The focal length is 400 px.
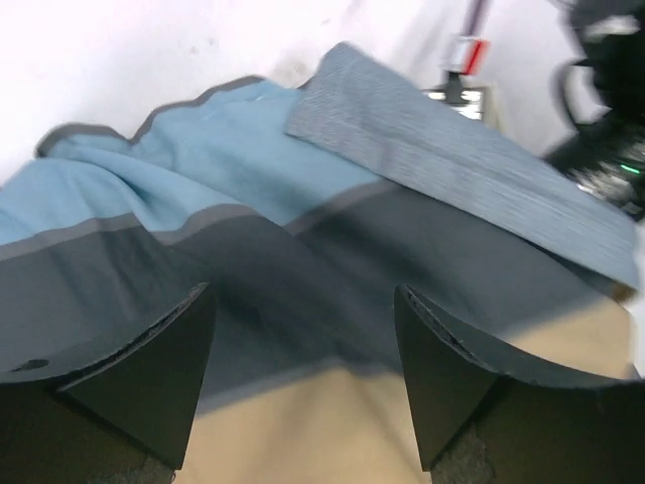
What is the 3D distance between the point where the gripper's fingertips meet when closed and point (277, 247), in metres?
0.095

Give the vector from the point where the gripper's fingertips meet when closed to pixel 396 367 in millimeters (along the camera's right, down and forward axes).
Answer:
(47, 52, 74)

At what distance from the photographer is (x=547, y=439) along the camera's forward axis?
0.052 m

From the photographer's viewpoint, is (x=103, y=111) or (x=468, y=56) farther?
(x=103, y=111)

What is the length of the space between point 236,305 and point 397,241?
105 millimetres

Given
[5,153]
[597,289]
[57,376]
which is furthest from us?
[5,153]

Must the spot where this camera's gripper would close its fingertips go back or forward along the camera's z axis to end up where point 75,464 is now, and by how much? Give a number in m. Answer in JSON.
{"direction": "back", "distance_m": 0.083}

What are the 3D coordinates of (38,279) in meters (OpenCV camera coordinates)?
(-0.191, 0.023, 0.261)

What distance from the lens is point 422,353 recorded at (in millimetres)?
107

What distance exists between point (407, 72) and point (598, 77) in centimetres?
19.5

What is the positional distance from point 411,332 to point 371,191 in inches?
5.28

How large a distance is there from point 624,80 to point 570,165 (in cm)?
4.9

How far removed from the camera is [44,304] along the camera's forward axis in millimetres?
256

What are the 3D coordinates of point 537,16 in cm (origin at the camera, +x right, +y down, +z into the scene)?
(22.8, -24.3, 41.1)

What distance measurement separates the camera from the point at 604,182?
214 mm

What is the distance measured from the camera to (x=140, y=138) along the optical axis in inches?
12.07

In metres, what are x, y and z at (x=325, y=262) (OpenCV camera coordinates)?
(0.002, 0.010, 0.240)

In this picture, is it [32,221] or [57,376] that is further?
[32,221]

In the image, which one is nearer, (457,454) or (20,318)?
(457,454)

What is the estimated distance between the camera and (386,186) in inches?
9.42

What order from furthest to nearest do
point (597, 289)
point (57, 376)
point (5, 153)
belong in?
point (5, 153) → point (597, 289) → point (57, 376)

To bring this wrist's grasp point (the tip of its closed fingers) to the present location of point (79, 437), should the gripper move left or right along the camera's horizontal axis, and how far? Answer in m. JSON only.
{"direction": "left", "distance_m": 0.035}

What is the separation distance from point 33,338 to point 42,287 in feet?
0.109

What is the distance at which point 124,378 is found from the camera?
79 millimetres

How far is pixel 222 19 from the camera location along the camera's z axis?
338mm

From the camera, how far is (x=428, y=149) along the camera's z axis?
231 millimetres
